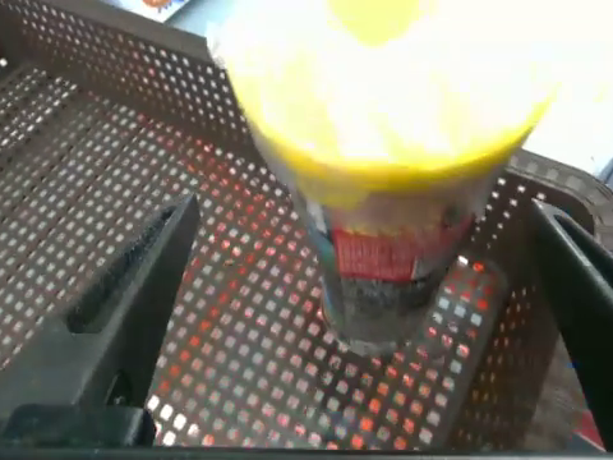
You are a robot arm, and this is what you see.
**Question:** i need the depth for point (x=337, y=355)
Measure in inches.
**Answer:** 10.9

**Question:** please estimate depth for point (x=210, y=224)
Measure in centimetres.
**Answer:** 32.3

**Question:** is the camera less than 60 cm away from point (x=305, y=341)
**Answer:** yes

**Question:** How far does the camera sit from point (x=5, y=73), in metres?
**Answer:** 0.409

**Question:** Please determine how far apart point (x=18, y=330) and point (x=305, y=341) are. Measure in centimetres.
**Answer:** 20.7

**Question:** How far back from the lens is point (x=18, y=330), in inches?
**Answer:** 12.0

